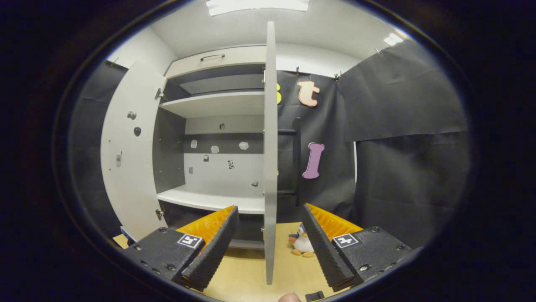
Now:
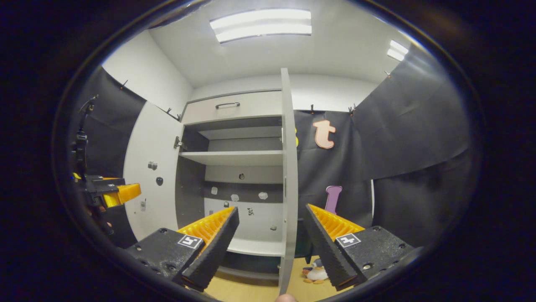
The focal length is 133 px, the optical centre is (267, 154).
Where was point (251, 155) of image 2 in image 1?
[232, 97]
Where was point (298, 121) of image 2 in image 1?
[283, 79]
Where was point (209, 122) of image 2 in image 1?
[192, 73]
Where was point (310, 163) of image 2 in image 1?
[292, 118]
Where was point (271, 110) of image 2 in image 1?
[255, 59]
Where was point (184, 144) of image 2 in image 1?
[165, 96]
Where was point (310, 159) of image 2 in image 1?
[292, 115]
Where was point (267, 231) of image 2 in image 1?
[248, 187]
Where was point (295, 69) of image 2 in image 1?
[284, 39]
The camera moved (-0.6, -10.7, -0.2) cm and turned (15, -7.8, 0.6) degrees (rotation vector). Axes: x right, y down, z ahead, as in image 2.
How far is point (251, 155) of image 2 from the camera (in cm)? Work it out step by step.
Match in image 1: (232, 97)
Lens distortion: too large to triangulate
Depth by eye ≈ 45.8 cm
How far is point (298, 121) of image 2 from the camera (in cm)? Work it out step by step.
Match in image 1: (283, 79)
Lens distortion: too large to triangulate
Depth by eye ≈ 99.8 cm
